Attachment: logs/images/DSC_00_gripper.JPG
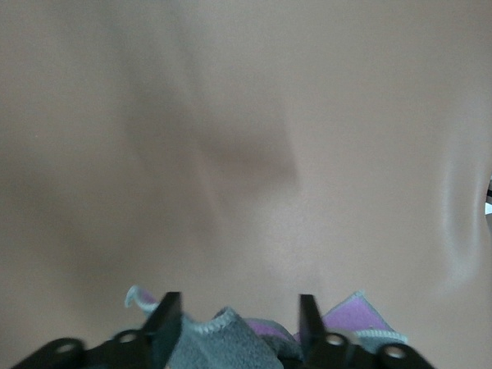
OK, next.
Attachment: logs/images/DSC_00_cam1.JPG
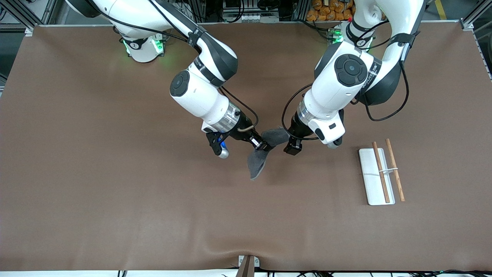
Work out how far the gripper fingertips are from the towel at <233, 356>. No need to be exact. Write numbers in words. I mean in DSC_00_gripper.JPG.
Two centimetres.

